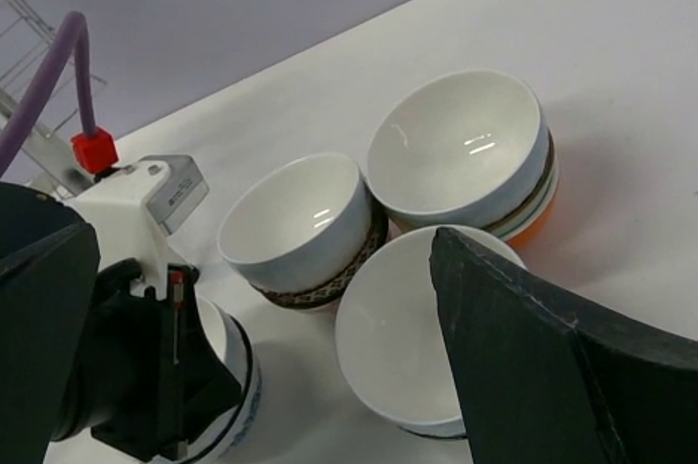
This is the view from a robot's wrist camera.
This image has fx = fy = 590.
The small white bowl seen at <390, 342> is positioned to the gripper's right.
